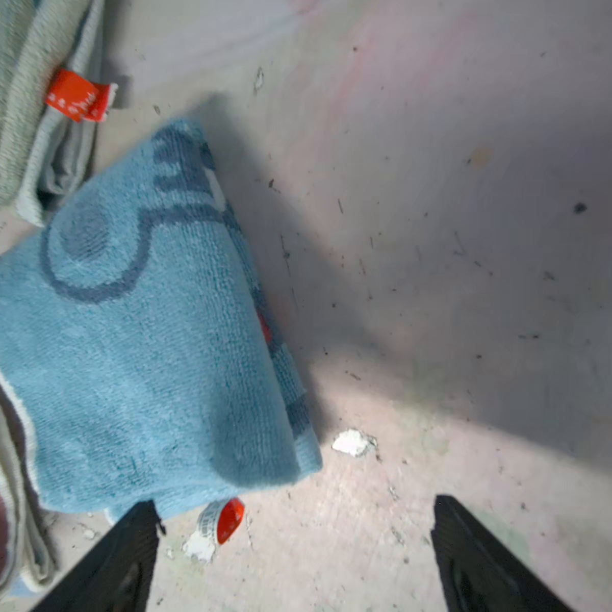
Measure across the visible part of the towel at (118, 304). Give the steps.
Real span ≈ 12.5 cm
Edges: (77, 192), (194, 506)
Span in the image = √((194 - 77)² + (506 - 192)²) = 335 px
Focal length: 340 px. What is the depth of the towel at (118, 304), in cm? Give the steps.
Distance from the camera = focal length × real span / span in the image = 340 × 12.5 / 335 = 12.7 cm
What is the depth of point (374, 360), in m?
0.129
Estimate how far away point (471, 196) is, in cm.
11.4
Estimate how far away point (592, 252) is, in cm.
10.5
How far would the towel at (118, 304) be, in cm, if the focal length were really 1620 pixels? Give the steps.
Distance from the camera = focal length × real span / span in the image = 1620 × 12.5 / 335 = 60.4 cm
